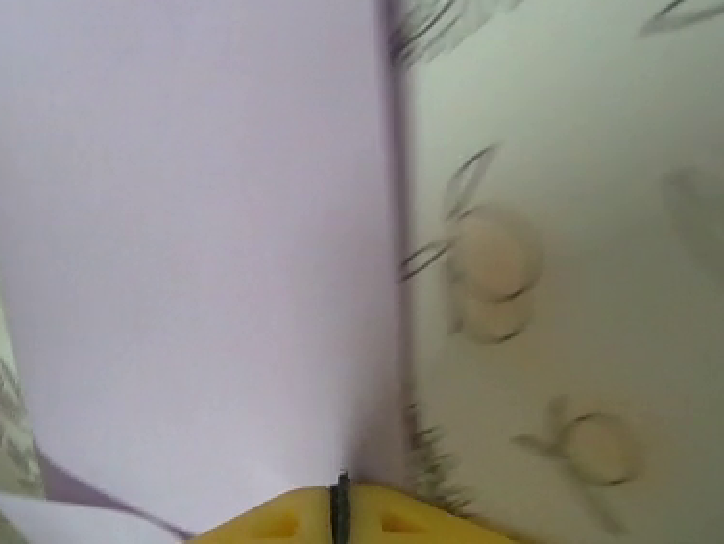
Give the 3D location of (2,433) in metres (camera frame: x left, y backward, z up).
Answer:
(0.089, -0.184, -0.040)

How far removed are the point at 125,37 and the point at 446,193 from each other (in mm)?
54

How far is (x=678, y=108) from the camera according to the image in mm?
58

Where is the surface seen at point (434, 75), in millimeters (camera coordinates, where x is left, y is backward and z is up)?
(-7, -72, 19)

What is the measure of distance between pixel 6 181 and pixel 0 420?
0.072 m

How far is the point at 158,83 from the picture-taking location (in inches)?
3.86

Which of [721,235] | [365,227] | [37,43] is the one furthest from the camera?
[37,43]

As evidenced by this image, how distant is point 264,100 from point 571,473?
52mm

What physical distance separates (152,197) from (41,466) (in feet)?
0.305

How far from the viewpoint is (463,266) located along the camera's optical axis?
7.6 centimetres

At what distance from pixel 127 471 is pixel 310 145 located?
0.082 metres

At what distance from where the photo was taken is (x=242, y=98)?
8.8cm

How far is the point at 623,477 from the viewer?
69 mm

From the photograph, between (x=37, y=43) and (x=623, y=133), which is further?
(x=37, y=43)

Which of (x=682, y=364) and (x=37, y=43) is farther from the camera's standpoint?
(x=37, y=43)

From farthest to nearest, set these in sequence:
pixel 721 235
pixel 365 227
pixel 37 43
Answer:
pixel 37 43, pixel 365 227, pixel 721 235

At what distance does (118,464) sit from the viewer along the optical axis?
139 millimetres

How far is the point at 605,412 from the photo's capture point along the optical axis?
0.069 meters

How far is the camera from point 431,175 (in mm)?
76

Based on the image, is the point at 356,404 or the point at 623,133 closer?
the point at 623,133

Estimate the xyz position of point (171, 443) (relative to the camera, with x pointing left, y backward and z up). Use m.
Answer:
(0.031, -0.122, -0.028)

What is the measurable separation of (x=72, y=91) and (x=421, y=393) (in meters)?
0.072

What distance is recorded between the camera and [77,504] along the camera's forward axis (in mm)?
159
